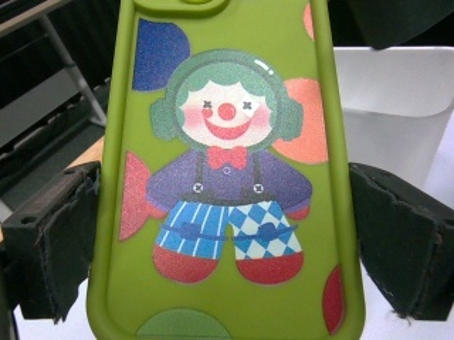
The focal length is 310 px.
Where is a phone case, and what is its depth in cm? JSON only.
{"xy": [224, 259], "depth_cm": 7.9}
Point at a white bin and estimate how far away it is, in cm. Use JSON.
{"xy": [400, 81], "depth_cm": 27.0}
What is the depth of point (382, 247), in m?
0.074
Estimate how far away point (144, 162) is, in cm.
8.6
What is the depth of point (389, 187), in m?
0.072
